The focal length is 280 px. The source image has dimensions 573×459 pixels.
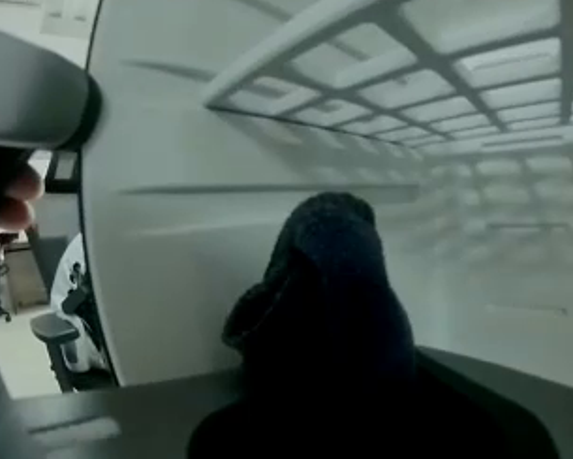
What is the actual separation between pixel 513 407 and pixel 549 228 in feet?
0.493

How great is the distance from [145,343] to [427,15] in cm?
27.4

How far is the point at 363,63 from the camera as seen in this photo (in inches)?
2.92

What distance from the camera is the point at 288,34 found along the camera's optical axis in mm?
59

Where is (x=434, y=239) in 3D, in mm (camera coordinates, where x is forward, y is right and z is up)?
(199, 113, -10)

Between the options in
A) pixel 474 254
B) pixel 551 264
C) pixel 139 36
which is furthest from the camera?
pixel 474 254

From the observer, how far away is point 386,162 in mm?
162

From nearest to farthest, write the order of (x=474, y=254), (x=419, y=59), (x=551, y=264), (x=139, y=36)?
1. (x=419, y=59)
2. (x=139, y=36)
3. (x=551, y=264)
4. (x=474, y=254)

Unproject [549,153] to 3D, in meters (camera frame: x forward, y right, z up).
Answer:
(0.126, 0.166, 0.049)

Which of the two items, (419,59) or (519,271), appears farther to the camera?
(519,271)

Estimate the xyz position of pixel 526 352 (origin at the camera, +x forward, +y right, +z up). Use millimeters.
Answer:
(151, 168, -98)

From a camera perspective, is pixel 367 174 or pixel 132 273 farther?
pixel 367 174

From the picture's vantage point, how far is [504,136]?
0.483ft

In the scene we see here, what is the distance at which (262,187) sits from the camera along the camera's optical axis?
112 millimetres

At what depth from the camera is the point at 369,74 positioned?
0.074m

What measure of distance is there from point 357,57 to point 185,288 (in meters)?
0.142

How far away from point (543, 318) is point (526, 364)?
0.133 feet

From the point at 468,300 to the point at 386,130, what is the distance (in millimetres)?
147

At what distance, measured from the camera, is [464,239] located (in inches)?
7.16

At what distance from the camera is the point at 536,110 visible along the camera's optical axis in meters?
0.089

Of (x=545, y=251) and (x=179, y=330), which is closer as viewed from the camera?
(x=179, y=330)

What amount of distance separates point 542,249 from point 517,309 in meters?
0.049

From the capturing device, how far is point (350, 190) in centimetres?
14.5
